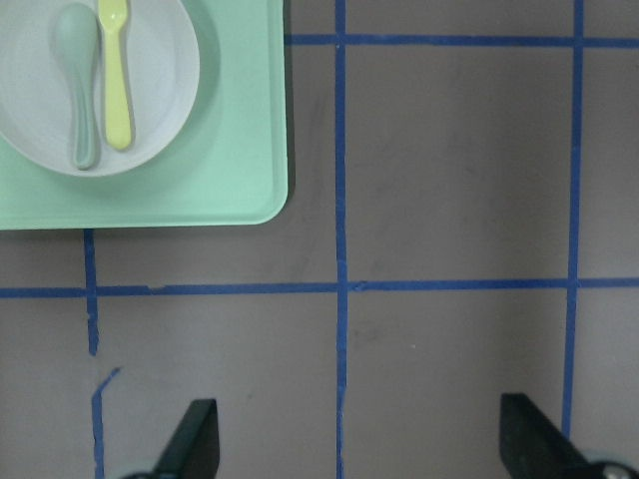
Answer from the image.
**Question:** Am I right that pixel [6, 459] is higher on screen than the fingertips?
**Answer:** No

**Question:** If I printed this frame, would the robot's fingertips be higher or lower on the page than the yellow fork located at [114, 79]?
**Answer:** Lower

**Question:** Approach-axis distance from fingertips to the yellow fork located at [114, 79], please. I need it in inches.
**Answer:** 11.2 in

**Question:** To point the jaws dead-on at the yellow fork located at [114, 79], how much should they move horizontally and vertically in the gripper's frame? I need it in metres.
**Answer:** Left: 0.206 m and up: 0.178 m

